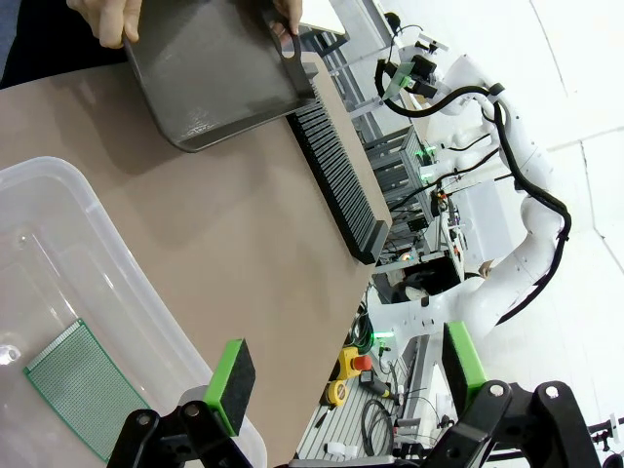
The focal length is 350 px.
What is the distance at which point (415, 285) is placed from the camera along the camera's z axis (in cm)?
322.2

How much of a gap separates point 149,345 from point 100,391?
0.250 feet

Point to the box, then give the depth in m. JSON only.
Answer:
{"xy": [126, 264], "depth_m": 0.234}

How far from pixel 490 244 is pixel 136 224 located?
9.116ft

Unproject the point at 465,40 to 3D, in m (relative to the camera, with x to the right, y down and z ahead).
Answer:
(1.725, -2.229, 3.265)

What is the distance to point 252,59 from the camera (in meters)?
0.55

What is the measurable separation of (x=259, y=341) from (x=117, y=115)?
0.35 metres

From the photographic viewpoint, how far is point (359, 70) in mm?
3696

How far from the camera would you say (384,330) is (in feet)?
3.41

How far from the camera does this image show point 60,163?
19.7 cm

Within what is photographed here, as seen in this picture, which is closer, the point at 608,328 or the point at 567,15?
the point at 608,328

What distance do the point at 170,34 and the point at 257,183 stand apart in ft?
0.91

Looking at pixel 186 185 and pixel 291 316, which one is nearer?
pixel 186 185

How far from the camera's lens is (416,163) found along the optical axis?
260.0cm

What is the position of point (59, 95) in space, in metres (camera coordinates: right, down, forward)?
(-0.273, -0.156, 0.291)

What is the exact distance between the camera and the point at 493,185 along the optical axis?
2.51 m

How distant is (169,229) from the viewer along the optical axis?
397mm

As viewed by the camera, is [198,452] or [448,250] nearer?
[198,452]
